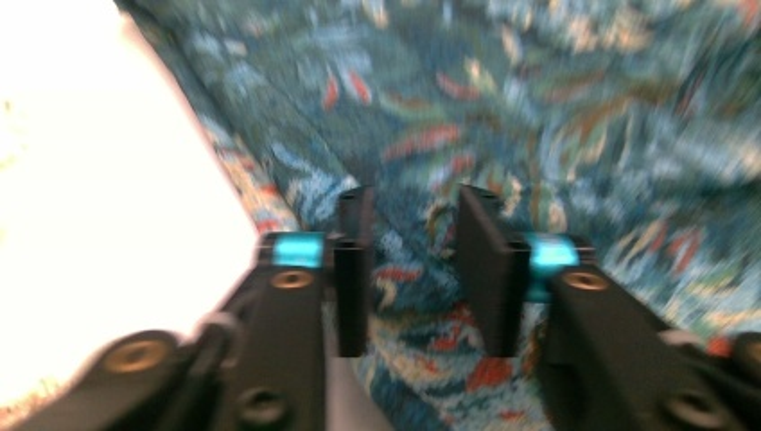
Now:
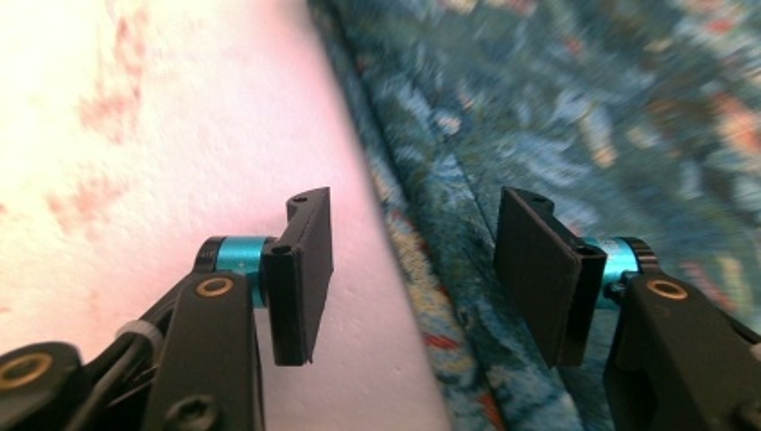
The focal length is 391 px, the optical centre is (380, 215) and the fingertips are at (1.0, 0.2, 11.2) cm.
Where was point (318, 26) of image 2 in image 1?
[148, 40]
